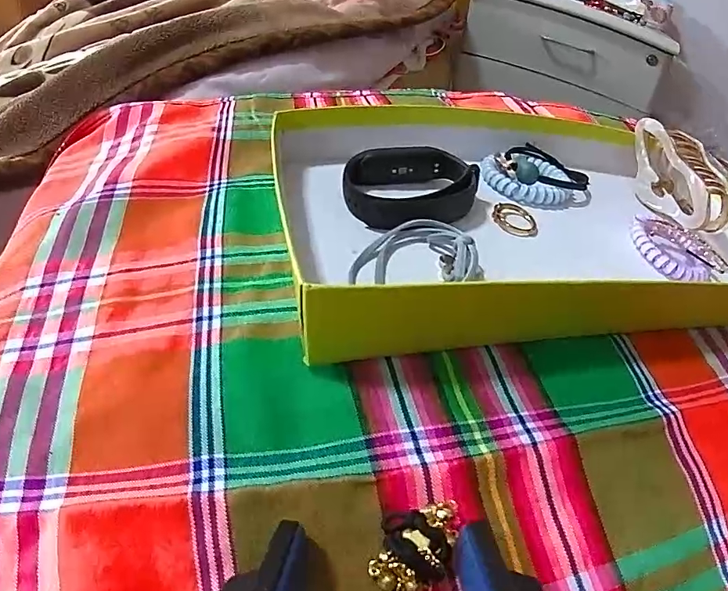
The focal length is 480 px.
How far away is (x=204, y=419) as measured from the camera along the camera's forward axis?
5.52 inches

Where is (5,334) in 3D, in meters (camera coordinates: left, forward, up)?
(0.150, 0.162, -0.006)

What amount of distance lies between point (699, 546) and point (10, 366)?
0.854ft

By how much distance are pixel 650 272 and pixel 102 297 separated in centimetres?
25.4

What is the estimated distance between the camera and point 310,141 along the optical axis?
25.4 centimetres

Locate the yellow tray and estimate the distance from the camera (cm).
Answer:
[545,322], 16.5 cm

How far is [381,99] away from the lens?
1.120ft

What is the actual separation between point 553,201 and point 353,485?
19.0 centimetres

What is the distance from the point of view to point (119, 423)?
0.136m

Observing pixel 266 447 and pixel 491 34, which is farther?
pixel 491 34

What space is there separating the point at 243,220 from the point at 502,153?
161 millimetres

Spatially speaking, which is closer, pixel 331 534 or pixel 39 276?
pixel 331 534

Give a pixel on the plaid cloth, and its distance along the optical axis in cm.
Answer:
[138, 436], 13.3 cm

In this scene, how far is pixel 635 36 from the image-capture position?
692 mm

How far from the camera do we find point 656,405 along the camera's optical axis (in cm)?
15.6

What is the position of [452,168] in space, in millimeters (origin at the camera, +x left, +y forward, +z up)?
(-44, 239, 66)

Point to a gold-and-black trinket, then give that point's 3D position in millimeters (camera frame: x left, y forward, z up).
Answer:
(416,555), at (-13, 105, -63)

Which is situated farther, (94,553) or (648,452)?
(648,452)

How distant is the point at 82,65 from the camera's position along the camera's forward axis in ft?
1.289

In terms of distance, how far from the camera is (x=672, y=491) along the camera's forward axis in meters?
0.130
